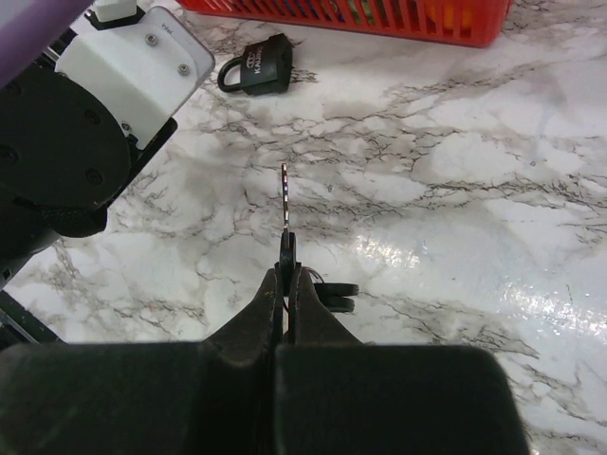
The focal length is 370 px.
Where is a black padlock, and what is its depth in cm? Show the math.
Location: (257, 64)
Opposite edges: (255, 44), (255, 95)
Size in pixels = 95 − 44 = 51 px
Real size ≈ 5.3 cm
Depth = focal length × real size / size in pixels = 370 × 5.3 / 51 = 38.5 cm
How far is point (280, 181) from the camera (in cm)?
36.8
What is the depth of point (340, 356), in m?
0.034
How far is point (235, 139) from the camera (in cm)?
40.3
